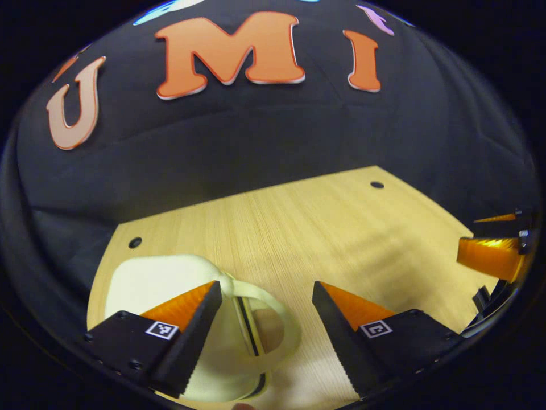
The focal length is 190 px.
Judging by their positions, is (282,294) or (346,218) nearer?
(282,294)

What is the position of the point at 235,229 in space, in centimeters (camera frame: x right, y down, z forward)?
(-9.8, 7.2, 46.9)

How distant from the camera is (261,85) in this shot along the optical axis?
0.324 meters

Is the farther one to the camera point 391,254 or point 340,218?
point 340,218

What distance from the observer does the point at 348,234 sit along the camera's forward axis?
368 millimetres

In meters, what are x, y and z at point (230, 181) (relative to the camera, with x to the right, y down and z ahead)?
(-0.121, -0.077, 0.507)

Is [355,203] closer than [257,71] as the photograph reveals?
No

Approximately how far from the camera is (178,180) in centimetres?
49.7

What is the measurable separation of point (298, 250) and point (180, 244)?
327 mm

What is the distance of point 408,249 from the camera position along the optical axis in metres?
0.284

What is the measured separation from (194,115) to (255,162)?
0.211 meters

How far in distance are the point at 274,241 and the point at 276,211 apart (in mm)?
120

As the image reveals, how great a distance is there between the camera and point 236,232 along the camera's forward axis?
458 mm

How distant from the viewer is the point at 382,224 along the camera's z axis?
0.365 m

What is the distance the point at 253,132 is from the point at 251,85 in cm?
13.3

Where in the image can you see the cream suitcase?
(158,282)

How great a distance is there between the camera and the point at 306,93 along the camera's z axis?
13.39 inches

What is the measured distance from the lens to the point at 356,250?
0.325 metres
